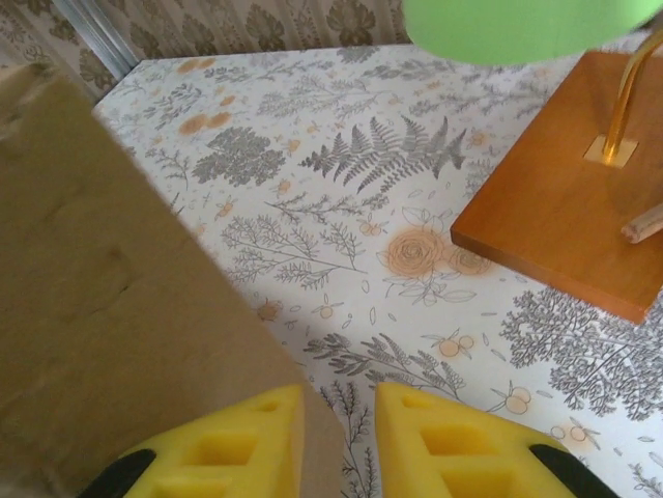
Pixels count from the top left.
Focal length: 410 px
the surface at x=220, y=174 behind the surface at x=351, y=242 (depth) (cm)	11.3
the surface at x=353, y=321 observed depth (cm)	28.3
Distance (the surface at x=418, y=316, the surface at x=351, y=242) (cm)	8.5
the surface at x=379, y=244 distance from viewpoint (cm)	31.3
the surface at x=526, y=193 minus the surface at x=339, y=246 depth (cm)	-5.1
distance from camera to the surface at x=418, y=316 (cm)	26.8
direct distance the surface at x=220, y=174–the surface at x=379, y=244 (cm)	21.5
